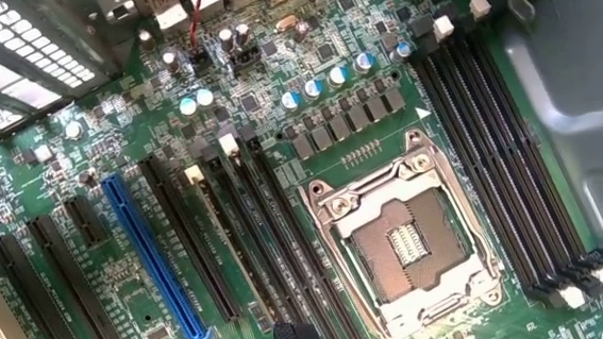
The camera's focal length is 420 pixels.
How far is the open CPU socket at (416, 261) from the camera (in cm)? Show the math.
Actual size ≈ 8.2 cm
Edges: (372, 173), (443, 315)
Size in the image = √((443 - 372)² + (315 - 173)²) = 159 px
Depth = focal length · actual size / size in the image = 420 · 8.2 / 159 = 21.7 cm
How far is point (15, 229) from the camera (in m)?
0.21
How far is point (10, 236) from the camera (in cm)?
20.4
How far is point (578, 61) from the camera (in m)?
0.18
